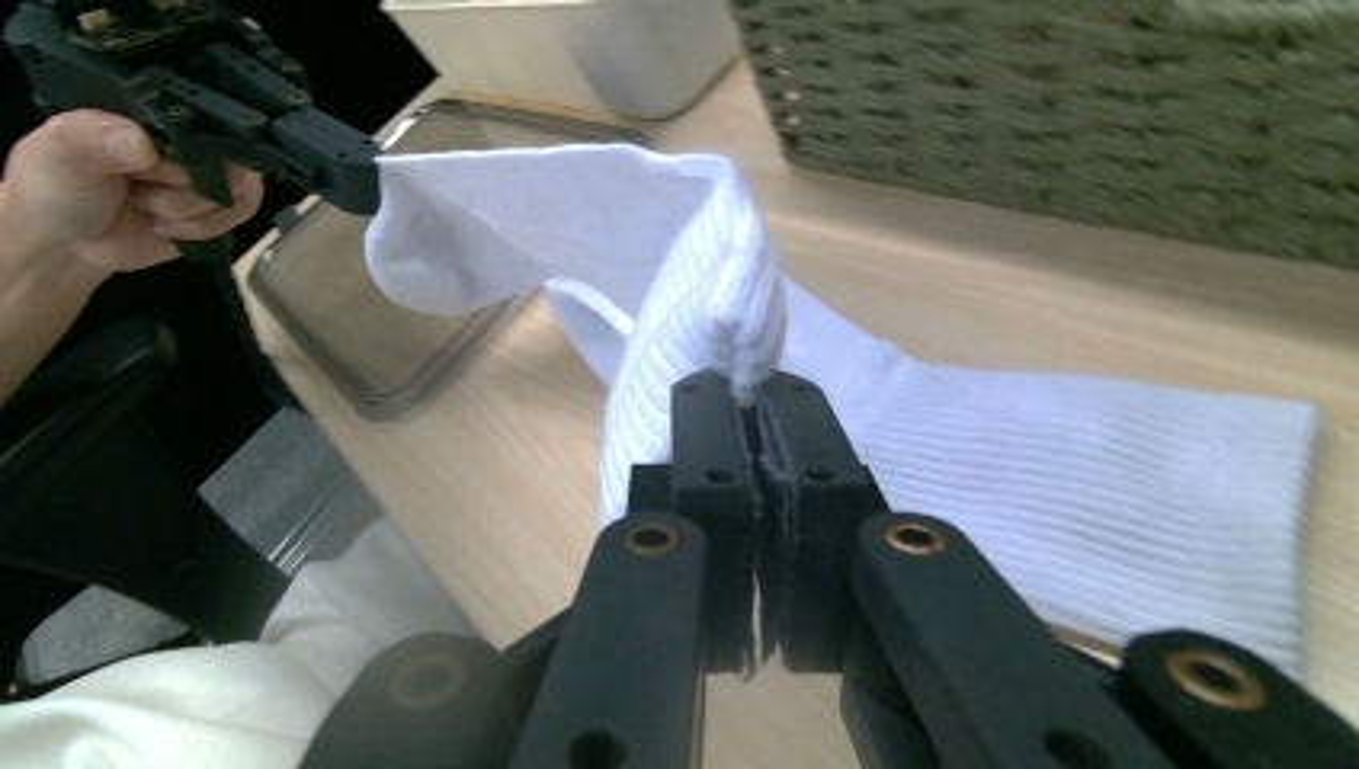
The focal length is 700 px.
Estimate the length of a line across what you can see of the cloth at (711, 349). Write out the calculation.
Actual size ≈ 28.5 cm
Opposite edges: (369, 265), (1303, 495)
Apparent size = √((1303 − 369)² + (495 − 265)²) = 962 px
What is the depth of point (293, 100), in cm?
25.7
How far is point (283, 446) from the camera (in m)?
1.57
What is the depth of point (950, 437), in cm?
20.1
